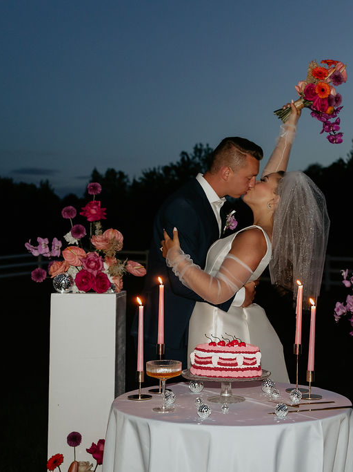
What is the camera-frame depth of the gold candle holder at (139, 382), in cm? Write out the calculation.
Opposite edges: (139, 370), (139, 401)
Physical size across the line of sight ≈ 17.9 cm
Size in the image = 401 - 370 = 31 px
Focal length ≈ 630 px
Distance from the camera = focal length × physical size / size in the image = 630 × 17.9 / 31 = 363.8 cm
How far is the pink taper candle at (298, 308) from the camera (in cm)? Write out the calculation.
Opposite edges: (299, 280), (298, 344)
Physical size across the line of sight ≈ 35.1 cm
Size in the image = √((299 - 298)² + (344 - 280)²) = 64 px
Distance from the camera = focal length × physical size / size in the image = 630 × 35.1 / 64 = 345.5 cm
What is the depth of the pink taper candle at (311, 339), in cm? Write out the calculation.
Opposite edges: (313, 299), (310, 372)
Physical size across the line of sight ≈ 39.1 cm
Size in the image = √((313 - 310)² + (372 - 299)²) = 73 px
Distance from the camera = focal length × physical size / size in the image = 630 × 39.1 / 73 = 337.4 cm
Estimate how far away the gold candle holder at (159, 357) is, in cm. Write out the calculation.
Opposite edges: (164, 339), (154, 394)
Physical size across the line of sight ≈ 30.6 cm
Size in the image = √((164 - 154)² + (394 - 339)²) = 56 px
Distance from the camera = focal length × physical size / size in the image = 630 × 30.6 / 56 = 344.2 cm
